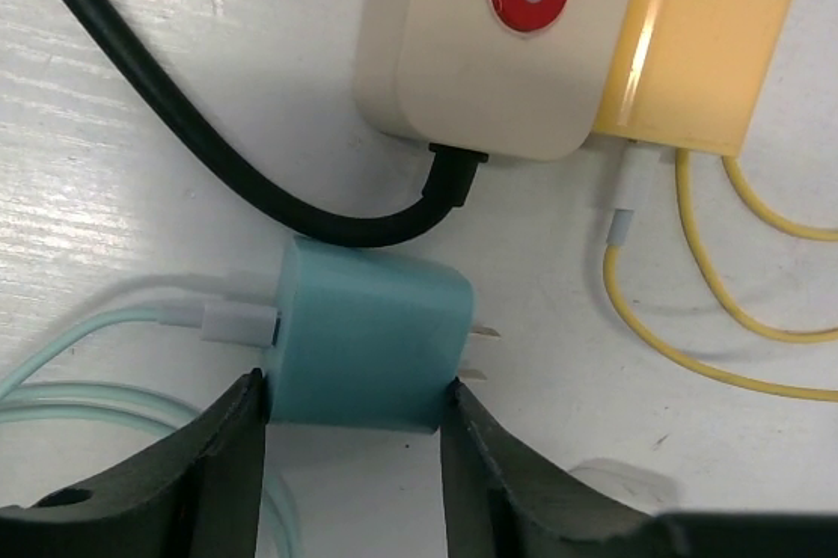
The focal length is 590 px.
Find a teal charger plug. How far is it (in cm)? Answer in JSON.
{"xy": [363, 355], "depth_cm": 13.2}
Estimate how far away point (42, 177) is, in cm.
12.7
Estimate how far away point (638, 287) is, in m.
0.177
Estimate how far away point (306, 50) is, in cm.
13.0
